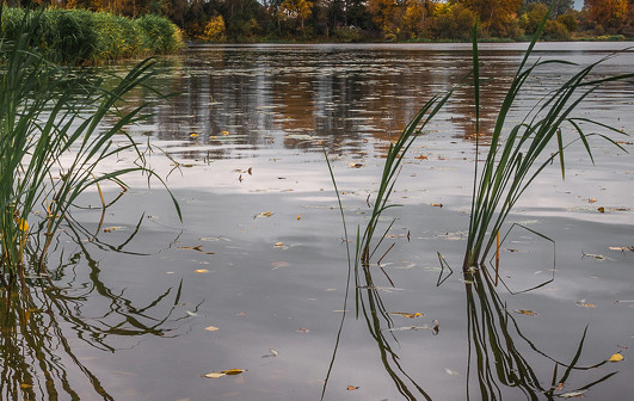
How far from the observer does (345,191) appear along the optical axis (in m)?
6.66

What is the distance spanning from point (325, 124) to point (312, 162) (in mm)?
3461

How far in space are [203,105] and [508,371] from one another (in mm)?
11692

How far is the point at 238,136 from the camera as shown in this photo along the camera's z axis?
32.8ft

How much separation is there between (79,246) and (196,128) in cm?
630

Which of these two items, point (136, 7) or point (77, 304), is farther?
point (136, 7)

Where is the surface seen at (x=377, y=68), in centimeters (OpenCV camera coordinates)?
(177, -401, 2771)

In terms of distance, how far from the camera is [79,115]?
4269mm

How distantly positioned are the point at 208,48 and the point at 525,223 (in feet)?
165

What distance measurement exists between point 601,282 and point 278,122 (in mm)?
7631

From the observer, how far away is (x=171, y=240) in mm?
5031

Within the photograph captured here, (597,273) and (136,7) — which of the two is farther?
(136,7)

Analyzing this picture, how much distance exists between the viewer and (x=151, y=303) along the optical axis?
382 centimetres

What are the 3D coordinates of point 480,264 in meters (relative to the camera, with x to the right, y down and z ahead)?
(0.79, 0.32, 4.57)

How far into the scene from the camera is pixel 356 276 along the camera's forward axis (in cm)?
436

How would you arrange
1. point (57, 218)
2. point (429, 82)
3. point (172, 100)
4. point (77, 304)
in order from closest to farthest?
point (77, 304) < point (57, 218) < point (172, 100) < point (429, 82)

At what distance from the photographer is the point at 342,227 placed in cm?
548

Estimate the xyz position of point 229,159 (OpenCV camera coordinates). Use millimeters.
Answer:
(-808, -380, 8167)

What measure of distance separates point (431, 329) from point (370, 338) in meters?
0.29

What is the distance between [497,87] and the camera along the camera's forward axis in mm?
17967

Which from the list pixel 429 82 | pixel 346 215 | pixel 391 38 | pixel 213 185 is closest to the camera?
pixel 346 215

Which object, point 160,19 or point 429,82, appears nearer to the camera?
point 429,82

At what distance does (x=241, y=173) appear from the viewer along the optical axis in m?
7.33
